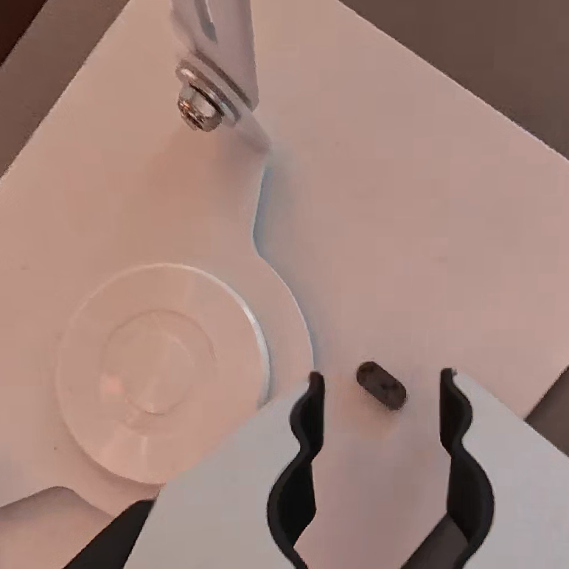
Between the point at (x=555, y=426) and the point at (x=228, y=402), what's the distance (centimeters)? Round it.
Answer: Approximately 9 centimeters
Tell me how far into the scene the point at (x=51, y=82) sits, measured from the camera. Measure in centimeters. Round it.
Answer: Approximately 22 centimeters
Which sits further from the lens, the point at (x=245, y=40) or the point at (x=65, y=512)?
Answer: The point at (x=65, y=512)
In the actual world, the point at (x=388, y=157) is how far from the point at (x=65, y=512) (centimeters)? Round it.
Answer: Approximately 14 centimeters
